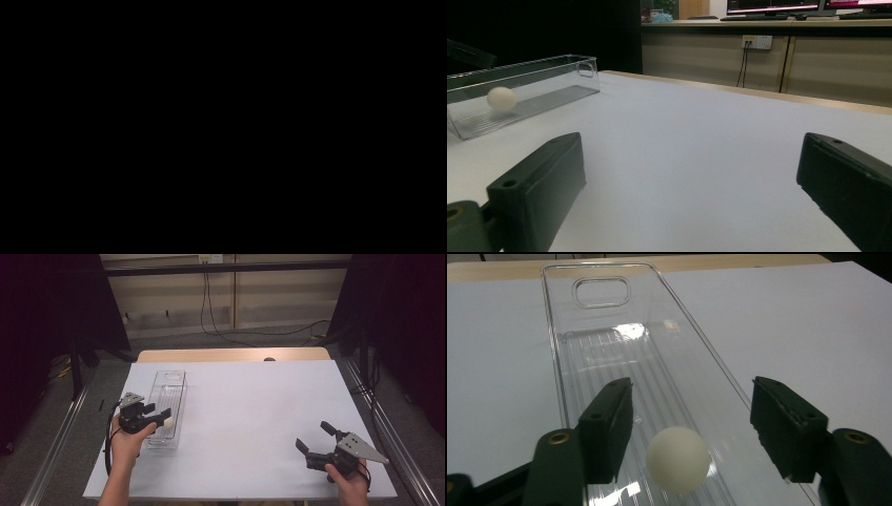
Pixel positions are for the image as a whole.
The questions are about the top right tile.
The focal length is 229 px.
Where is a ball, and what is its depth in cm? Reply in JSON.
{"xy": [501, 98], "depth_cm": 34.4}
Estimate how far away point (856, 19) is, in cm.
115.0
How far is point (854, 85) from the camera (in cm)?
124.0
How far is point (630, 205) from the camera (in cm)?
20.5
